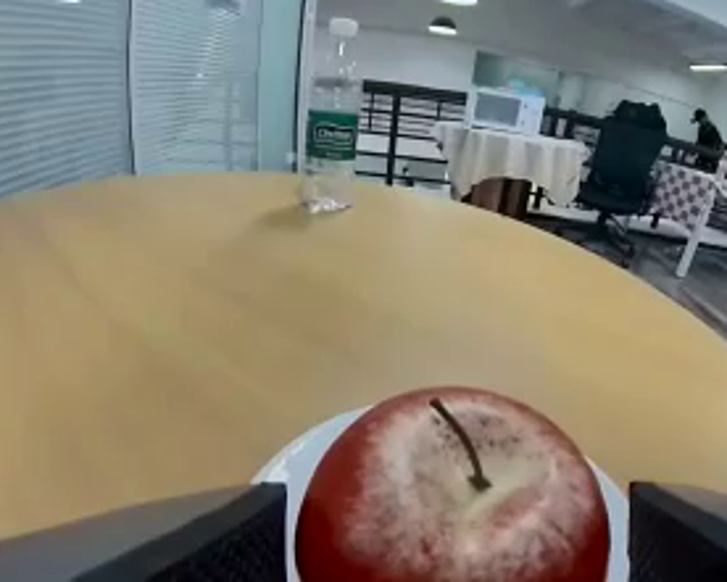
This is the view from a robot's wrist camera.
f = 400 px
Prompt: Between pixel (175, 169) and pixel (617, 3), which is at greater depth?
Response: Looking at pixel (175, 169) and pixel (617, 3), the one further back is pixel (617, 3).

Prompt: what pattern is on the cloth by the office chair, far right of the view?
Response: checkered

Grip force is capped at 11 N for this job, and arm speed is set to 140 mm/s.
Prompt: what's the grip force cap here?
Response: The grip force is capped at 11 N.

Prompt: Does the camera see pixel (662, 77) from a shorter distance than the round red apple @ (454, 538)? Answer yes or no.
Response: No

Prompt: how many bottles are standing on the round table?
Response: just one

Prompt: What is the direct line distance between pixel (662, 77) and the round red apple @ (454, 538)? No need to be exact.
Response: A string stretched from pixel (662, 77) to the round red apple @ (454, 538) would measure 228 inches.

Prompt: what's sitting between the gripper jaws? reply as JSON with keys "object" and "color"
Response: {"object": "apple", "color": "red"}

